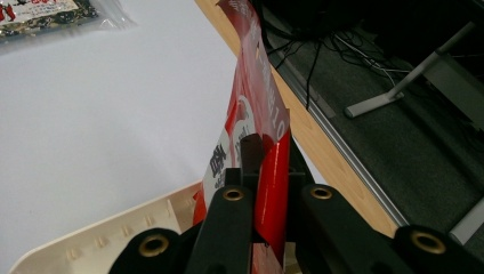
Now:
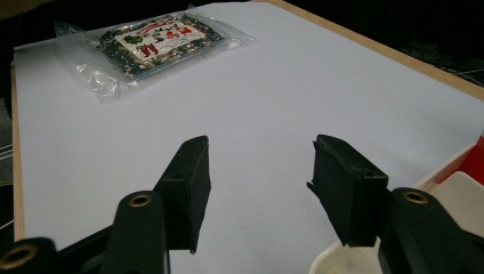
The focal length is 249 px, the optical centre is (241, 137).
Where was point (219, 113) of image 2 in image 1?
[58, 103]
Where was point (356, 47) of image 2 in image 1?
[226, 53]
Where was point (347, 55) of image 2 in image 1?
[212, 60]
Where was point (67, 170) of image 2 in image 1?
out of view
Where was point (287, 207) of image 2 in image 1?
[76, 199]
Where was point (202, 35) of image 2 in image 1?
[74, 8]
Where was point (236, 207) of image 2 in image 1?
[33, 194]
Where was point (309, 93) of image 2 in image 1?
[153, 96]
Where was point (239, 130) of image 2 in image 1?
[68, 124]
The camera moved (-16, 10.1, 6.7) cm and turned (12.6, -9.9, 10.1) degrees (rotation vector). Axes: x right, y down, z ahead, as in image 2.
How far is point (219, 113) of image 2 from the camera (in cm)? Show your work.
In image 1: (58, 103)
Lens distortion: small
Corrected for the turn = (58, 103) rotated by (-12.6, 9.9, -10.1) degrees = (118, 185)
Shift in x = 118 - 219 = -101 px
Pixels from centre = 118 - 241 = -123 px
Depth = (focal length · move right - pixels from centre · move ahead) / shift = (249 · (-16) - (-123) · 6.7) / (-101) = (-3984 - (-824.1)) / (-101) = -3159.9 / (-101) = 31.3 cm
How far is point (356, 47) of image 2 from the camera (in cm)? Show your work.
In image 1: (226, 53)
Lens distortion: small
Corrected for the turn = (226, 53) rotated by (-12.6, 9.9, -10.1) degrees = (260, 110)
Shift in x = 260 - 356 = -96 px
Pixels from centre = 260 - 241 = 19 px
Depth = (focal length · move right - pixels from centre · move ahead) / shift = (249 · (-16) - 19 · 6.7) / (-96) = (-3984 - 127.3) / (-96) = -4111.3 / (-96) = 42.8 cm
